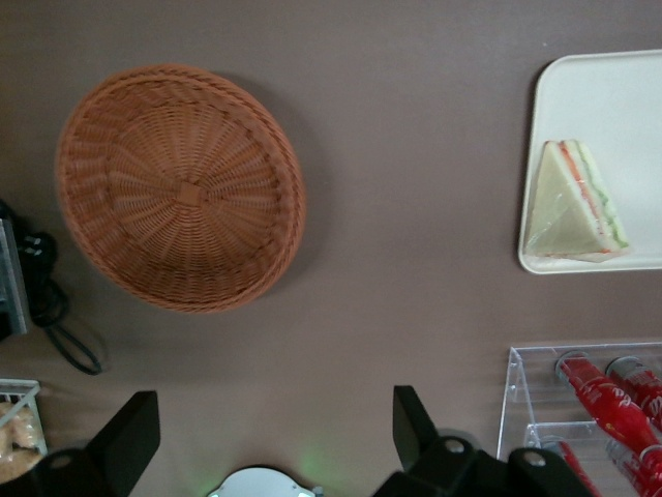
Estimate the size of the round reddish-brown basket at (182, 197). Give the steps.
Real size ≈ 28.9 cm
Edges: (88, 94), (274, 281)
Apparent size = √((274 − 88)² + (281 − 94)²) = 264 px
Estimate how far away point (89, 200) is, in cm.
49.3
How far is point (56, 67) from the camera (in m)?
0.471
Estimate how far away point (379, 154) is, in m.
0.496
